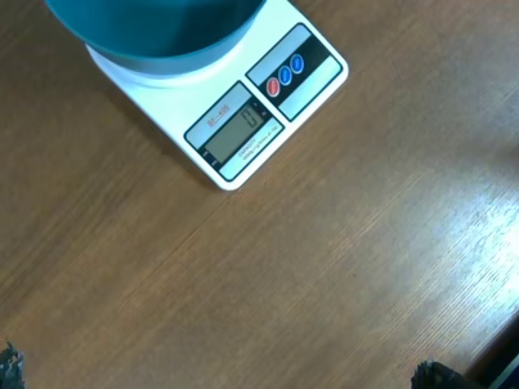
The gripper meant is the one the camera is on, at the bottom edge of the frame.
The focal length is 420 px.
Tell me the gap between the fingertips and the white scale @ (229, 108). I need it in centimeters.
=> 28.7 cm
